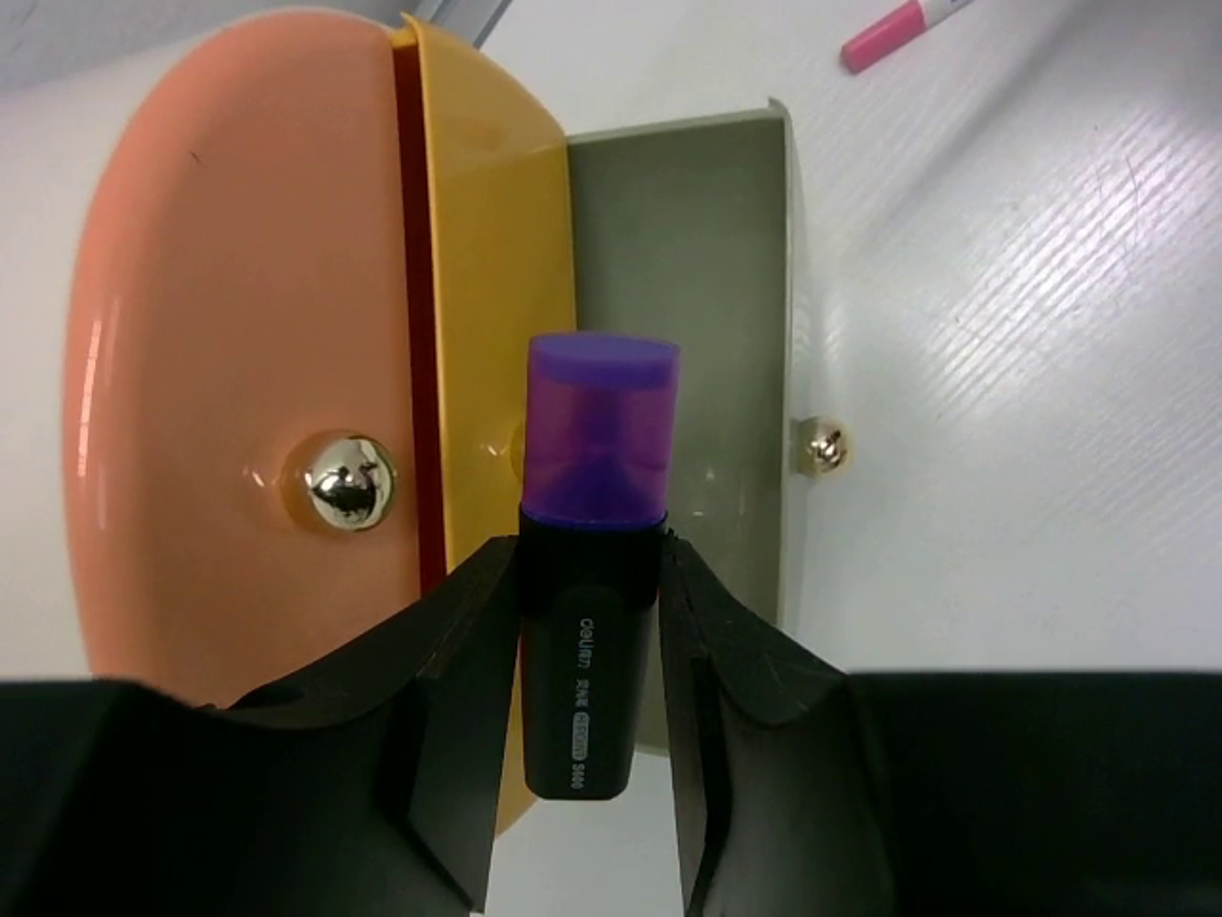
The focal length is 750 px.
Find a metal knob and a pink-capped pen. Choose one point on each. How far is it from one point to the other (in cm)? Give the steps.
Metal knob: pixel (350, 472), depth: about 15.2 cm
Pink-capped pen: pixel (881, 46), depth: about 29.8 cm
Difference across the image: about 23.3 cm
Depth difference = 29.8 - 15.2 = 14.6 cm
Total distance = sqrt(difference across the image^2 + depth difference^2) = sqrt(23.3^2 + 14.6^2) = 27.5 cm
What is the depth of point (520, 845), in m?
0.40
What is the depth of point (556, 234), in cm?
24.2
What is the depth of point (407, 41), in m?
0.18
